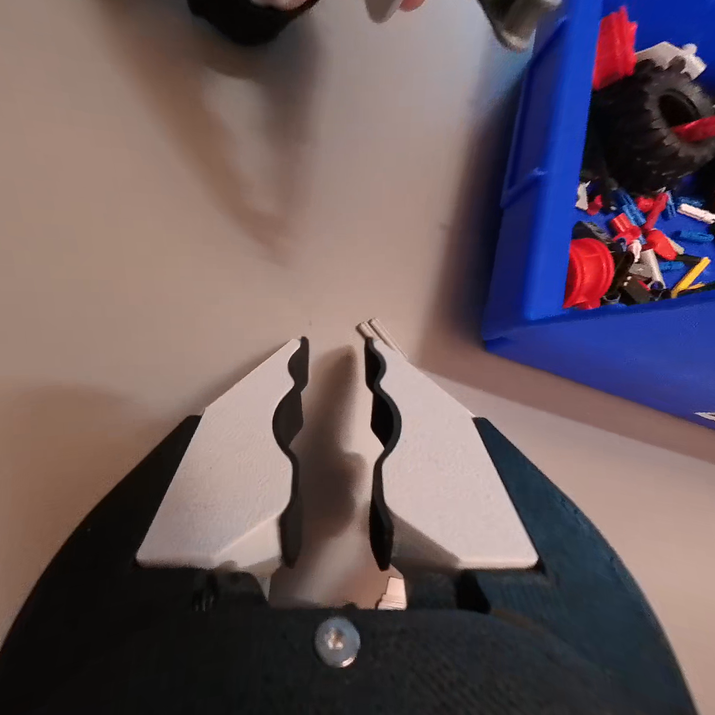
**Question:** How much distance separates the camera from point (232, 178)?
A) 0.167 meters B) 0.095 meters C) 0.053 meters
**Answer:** A

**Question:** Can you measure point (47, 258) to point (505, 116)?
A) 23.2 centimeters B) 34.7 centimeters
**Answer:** A

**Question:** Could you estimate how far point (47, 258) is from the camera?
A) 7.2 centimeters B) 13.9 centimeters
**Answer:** B

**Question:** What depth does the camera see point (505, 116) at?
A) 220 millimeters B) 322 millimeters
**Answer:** A

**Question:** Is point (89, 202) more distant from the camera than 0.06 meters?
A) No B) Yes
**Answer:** B

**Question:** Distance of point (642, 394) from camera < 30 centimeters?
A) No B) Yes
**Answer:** B

